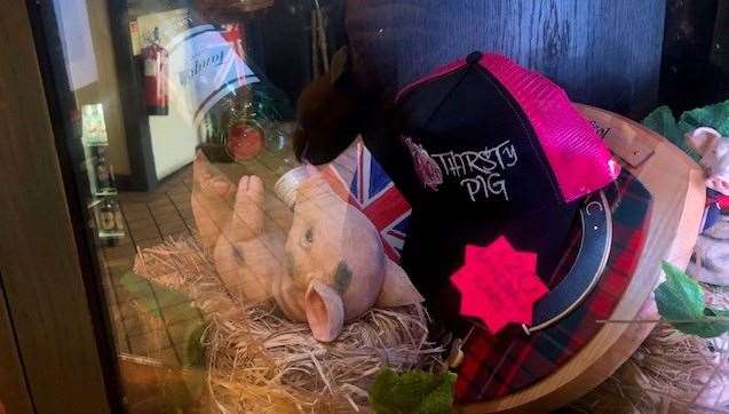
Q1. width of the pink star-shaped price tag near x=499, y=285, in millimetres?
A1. 85 mm.

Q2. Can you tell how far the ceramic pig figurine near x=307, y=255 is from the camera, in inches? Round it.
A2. 39 in.

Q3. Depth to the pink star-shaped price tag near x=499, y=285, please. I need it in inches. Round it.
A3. 38 in.

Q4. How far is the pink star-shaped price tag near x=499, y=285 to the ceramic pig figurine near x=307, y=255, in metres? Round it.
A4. 0.17 m.

